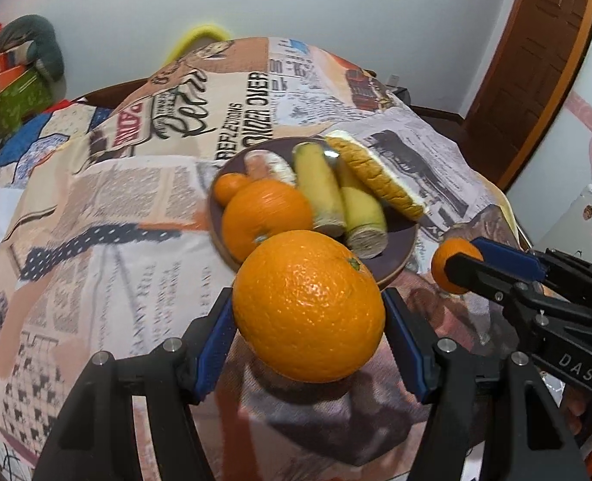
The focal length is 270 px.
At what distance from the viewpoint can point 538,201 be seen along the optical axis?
0.888 metres

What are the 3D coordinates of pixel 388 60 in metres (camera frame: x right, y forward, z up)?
(0.607, 1.402, 1.205)

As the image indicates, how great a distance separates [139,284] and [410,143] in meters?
0.393

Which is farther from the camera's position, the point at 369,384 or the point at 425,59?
the point at 425,59

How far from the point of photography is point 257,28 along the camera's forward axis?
108.0 cm

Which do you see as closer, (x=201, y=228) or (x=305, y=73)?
(x=201, y=228)

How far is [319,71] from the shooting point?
53.3cm

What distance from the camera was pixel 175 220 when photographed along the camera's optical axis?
215 mm

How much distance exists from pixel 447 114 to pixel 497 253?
94.71 inches

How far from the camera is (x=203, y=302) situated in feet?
0.581

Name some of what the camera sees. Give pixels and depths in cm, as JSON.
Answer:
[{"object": "plate", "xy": [401, 248], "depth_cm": 21.5}]

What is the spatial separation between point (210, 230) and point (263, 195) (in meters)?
0.066

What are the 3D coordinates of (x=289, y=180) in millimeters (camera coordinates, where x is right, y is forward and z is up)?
(-6, 233, 53)

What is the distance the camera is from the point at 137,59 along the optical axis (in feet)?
3.261

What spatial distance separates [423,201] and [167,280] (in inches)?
8.83

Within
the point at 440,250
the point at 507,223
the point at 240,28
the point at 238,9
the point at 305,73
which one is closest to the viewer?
the point at 440,250

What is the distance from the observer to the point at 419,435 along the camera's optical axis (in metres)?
0.127

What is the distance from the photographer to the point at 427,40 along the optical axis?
1.275 metres
